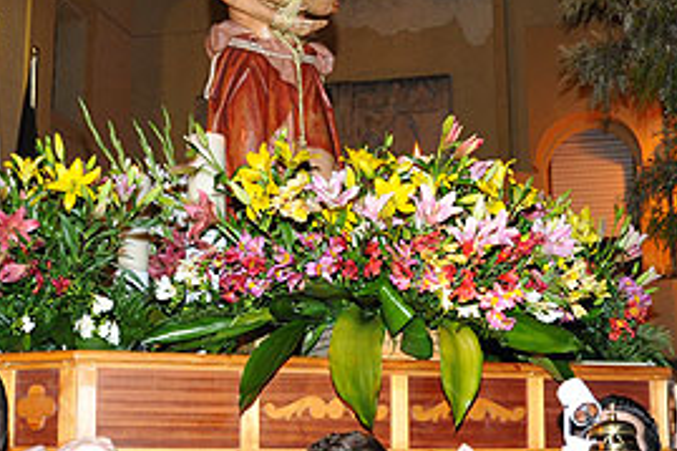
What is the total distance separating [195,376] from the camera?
3406 mm

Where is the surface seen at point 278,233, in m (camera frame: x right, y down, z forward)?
(-0.17, 0.02, 3.74)

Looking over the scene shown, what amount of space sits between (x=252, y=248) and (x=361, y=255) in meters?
0.31

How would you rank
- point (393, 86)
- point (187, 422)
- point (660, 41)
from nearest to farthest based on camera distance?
1. point (187, 422)
2. point (660, 41)
3. point (393, 86)

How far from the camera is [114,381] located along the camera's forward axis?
131 inches

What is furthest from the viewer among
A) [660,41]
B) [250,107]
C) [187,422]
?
[660,41]

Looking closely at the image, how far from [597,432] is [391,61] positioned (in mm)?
16227

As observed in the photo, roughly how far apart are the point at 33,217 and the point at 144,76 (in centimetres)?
1531

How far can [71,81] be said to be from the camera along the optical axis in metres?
17.1

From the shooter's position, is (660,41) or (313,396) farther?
(660,41)

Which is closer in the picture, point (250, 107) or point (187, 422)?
point (187, 422)

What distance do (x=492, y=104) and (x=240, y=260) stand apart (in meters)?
14.6

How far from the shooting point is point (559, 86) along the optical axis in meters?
18.0

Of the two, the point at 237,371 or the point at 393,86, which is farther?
the point at 393,86

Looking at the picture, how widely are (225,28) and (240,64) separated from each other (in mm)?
203

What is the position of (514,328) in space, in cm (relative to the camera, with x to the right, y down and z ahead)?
(52, 31, 381)

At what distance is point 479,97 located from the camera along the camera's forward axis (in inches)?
714

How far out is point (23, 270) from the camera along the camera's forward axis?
3.60 metres

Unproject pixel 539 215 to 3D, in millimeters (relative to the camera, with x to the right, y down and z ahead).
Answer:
(623, -31, 3987)

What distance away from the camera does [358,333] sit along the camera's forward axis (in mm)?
3587

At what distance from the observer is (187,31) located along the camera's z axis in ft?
61.6

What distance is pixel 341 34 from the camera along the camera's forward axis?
1851 cm

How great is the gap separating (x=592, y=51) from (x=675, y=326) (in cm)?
811
